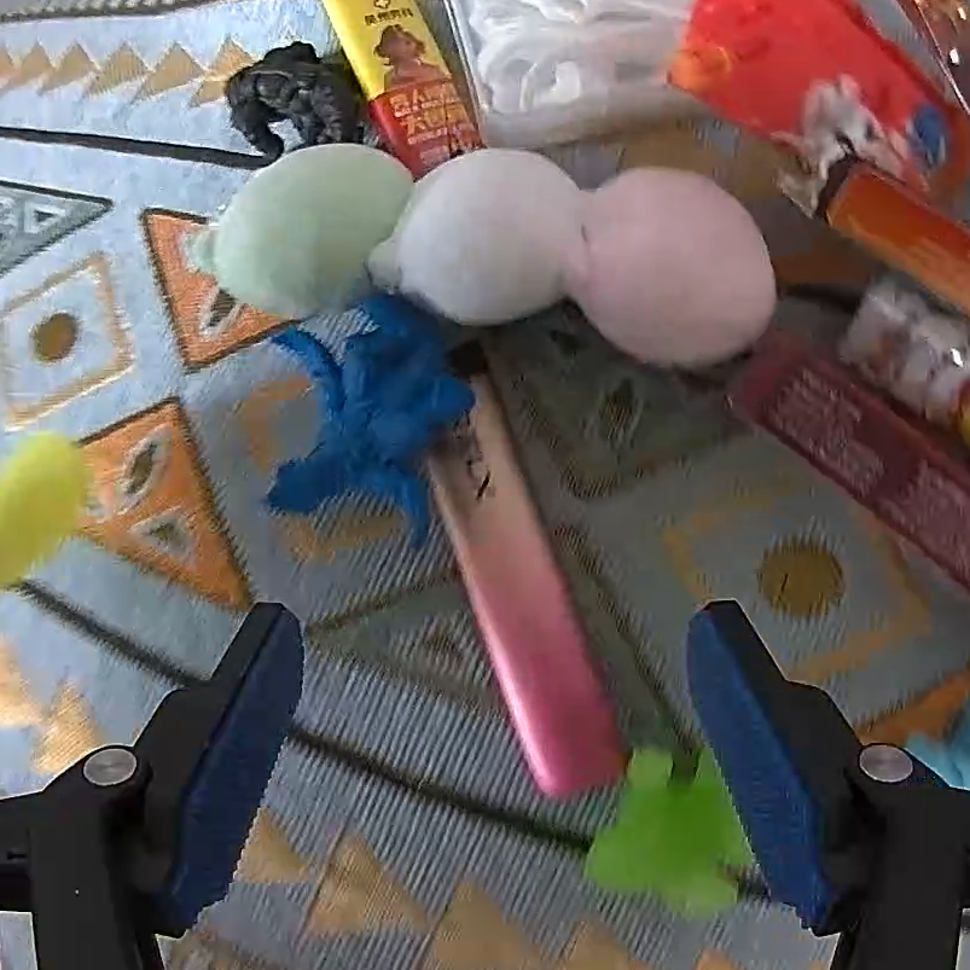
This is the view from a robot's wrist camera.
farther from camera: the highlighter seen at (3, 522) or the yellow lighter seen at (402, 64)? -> The yellow lighter.
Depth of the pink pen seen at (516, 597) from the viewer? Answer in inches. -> About 5.5 in.
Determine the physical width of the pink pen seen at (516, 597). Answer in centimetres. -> About 1.9 cm.
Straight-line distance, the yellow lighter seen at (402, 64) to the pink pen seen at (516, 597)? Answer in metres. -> About 0.127 m.
